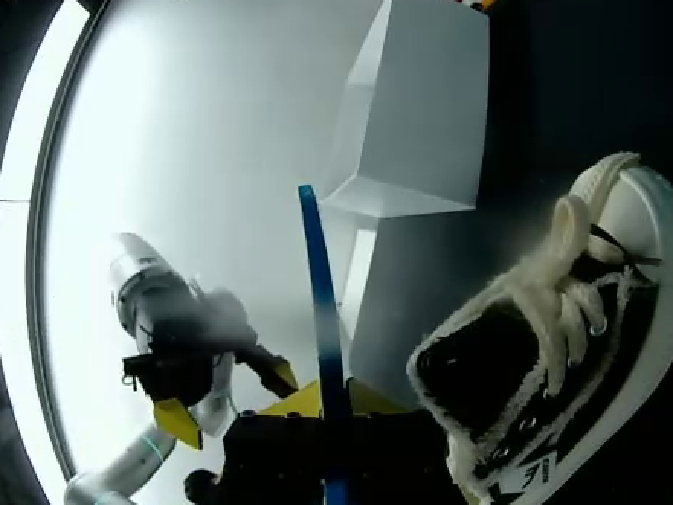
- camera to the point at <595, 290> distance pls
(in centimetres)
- 10.5 centimetres
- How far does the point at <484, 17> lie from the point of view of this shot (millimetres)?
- 323 millimetres
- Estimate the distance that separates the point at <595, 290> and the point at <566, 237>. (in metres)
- 0.028 metres
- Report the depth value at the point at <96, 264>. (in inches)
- 54.7 inches
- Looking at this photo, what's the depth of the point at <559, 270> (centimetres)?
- 11.6 centimetres
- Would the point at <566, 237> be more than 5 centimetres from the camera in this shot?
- yes
